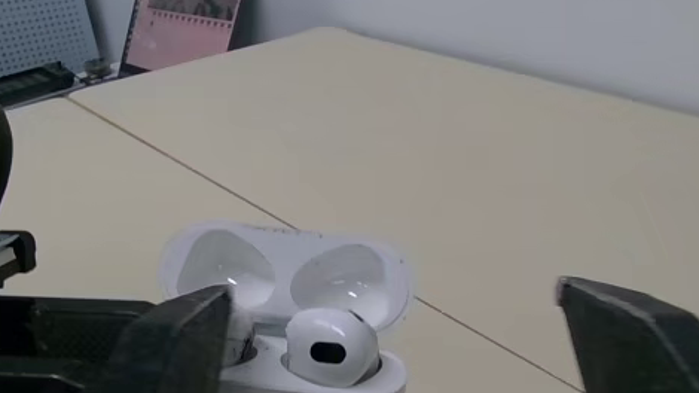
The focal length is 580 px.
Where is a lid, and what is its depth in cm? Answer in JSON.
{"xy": [281, 271], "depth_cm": 11.1}
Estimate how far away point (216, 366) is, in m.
0.087
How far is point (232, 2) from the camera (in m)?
0.976
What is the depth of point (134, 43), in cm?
120.9
